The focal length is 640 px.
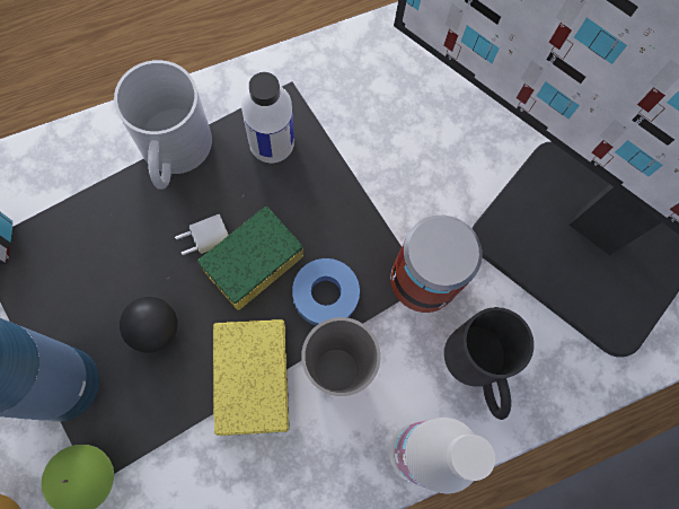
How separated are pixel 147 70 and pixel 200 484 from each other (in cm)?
42.4

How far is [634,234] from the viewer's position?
646 mm

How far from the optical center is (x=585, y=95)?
0.528 metres

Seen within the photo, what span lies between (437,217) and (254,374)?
0.238m

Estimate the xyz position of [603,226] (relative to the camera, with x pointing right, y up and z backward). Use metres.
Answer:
(0.278, 0.029, -0.671)

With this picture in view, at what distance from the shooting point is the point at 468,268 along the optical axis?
58.9 cm

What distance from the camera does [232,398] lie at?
0.629 m

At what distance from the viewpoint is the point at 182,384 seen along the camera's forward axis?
655 mm

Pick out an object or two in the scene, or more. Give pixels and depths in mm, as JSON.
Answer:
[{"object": "ball", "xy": [148, 324], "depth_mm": 616}, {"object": "can", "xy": [435, 263], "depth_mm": 589}, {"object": "bottle", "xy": [441, 455], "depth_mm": 458}]

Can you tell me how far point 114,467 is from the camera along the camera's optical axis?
2.063 ft

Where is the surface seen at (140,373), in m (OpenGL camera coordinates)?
(-0.207, -0.123, -0.656)

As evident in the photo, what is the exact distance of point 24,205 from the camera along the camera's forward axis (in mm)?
706

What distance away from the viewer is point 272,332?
650mm
